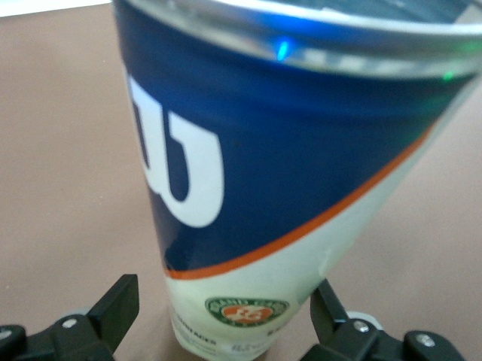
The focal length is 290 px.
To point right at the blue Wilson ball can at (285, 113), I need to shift 2.3cm to the right and 9.0cm up.
